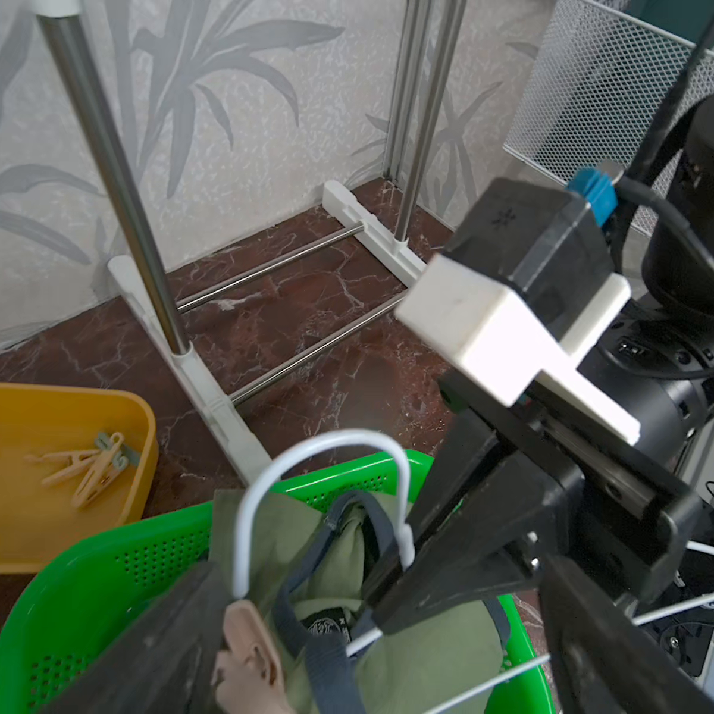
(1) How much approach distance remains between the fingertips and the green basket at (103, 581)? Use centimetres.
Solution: Roughly 15.6 centimetres
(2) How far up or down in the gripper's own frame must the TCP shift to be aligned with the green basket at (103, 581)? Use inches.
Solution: Down 8.7 inches
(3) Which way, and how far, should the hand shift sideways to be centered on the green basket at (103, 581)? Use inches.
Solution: Left 9.1 inches
